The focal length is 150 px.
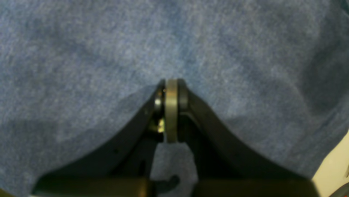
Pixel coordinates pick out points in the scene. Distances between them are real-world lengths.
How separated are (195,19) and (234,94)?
0.241 feet

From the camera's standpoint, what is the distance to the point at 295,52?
145mm

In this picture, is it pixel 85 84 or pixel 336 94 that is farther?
pixel 336 94

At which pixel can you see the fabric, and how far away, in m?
[174,40], 0.125 m

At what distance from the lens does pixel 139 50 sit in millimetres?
122

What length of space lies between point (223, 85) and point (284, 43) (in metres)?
0.07

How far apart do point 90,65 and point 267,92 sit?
0.520 ft

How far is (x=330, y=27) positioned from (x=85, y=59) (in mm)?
229

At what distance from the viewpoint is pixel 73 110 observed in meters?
0.12

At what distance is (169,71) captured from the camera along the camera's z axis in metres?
0.13

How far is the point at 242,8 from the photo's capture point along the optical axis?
124 millimetres

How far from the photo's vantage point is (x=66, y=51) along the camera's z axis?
4.33 inches

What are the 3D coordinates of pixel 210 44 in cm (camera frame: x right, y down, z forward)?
(3.1, -4.6, 12.8)

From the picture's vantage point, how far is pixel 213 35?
0.413 feet

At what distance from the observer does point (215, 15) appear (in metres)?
0.12

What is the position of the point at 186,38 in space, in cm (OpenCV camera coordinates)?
(1.0, -5.0, 12.5)

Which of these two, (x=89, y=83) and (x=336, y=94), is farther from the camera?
(x=336, y=94)
